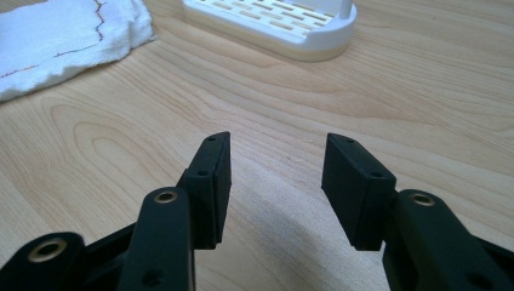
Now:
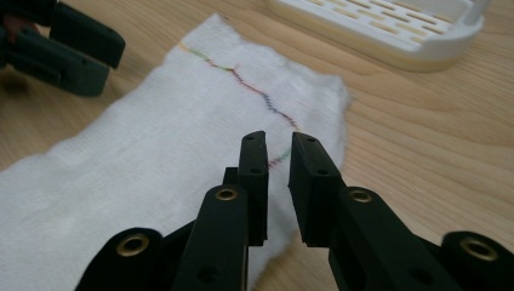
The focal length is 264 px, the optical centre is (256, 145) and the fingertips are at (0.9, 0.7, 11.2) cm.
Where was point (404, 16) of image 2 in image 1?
[300, 15]
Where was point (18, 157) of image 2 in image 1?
out of view
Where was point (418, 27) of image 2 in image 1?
[310, 23]
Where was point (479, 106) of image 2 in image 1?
[357, 86]
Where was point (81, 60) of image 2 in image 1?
out of view
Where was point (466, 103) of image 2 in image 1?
[346, 85]
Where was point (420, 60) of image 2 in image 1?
[307, 50]
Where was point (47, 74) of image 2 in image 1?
out of view
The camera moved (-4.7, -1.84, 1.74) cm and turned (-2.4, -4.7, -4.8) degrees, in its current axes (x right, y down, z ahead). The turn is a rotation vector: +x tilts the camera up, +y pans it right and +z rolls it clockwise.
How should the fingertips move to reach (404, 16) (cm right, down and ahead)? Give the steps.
Match in image 1: (300, 15)
Lens distortion: small
With the camera's turn undone = (300, 15) rotated by (2.4, 4.7, 4.8) degrees = (336, 4)
Shift in x = 336 − 404 = -68 px
Pixels from centre = 336 − 256 = 80 px
Depth = (focal length × move right − pixels from centre × move ahead) ÷ shift = (264 × (-4.7) − 80 × 1.74) ÷ (-68) = (-1240.8 − 139.2) ÷ (-68) = -1380 ÷ (-68) = 20.3 cm
Right of the camera = (x − centre x) × depth ÷ focal length = (404 − 256) × 20.3 ÷ 264 = 11.4 cm
Down from the camera = (y − centre y) × depth ÷ focal length = (16 − 145) × 20.3 ÷ 264 = -9.9 cm
Offset = (right, down, depth) − fingertips = (11.4, -9.9, 20.3) − (0.9, 0.7, 11.2) = (10.5, -10.6, 9.1) cm
Would closing now pinch that exact spot? no
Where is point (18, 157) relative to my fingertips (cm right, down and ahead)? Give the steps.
Match in image 1: out of view, so can't triangulate
Depth by eye ≈ 15.8 cm
Right of the camera ≈ -14.4 cm
Down from the camera ≈ 0.7 cm
Offset = (right, down, depth) − fingertips = (-14.4, 0.7, 15.8) − (0.9, 0.7, 11.2) = (-15.3, 0.0, 4.6) cm
Would closing now pinch that exact spot? no
